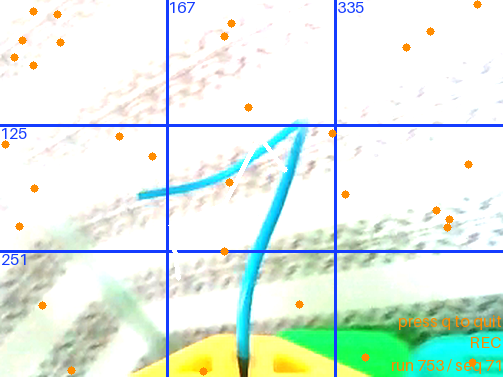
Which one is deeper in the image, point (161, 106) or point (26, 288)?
point (26, 288)
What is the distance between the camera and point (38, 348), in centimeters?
around 84.6 cm
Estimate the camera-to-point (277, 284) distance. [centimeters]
around 76.9 cm
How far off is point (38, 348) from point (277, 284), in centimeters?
around 37.8 cm
